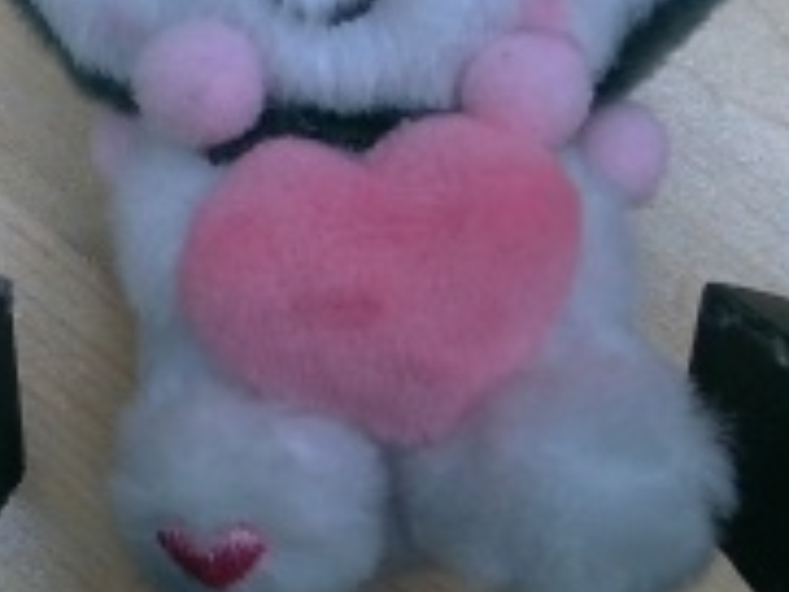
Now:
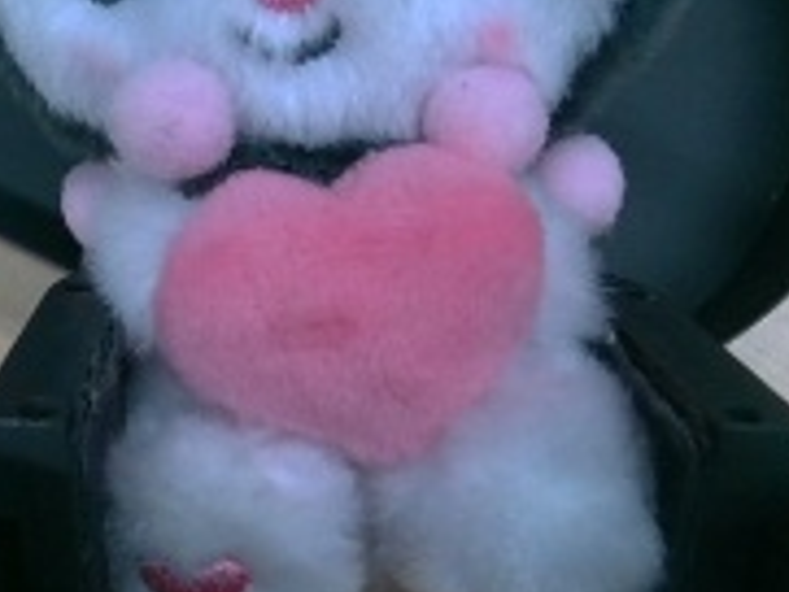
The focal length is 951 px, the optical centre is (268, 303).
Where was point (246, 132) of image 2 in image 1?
moved
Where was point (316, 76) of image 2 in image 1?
moved
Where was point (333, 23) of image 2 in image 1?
moved
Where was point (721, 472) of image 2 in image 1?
on the gripper
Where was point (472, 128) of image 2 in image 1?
moved
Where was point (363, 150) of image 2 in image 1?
moved
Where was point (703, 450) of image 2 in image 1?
on the gripper
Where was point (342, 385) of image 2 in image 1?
moved
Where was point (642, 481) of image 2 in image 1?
on the gripper
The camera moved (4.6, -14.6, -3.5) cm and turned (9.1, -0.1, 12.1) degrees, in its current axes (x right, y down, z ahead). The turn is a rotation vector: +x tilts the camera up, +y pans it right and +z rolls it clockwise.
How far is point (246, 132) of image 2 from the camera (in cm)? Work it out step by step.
In image 1: it moved, so can't triangulate
Depth by eye ≈ 7.1 cm
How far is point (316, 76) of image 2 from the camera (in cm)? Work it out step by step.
In image 1: it moved, so can't triangulate
Depth by eye ≈ 6.8 cm
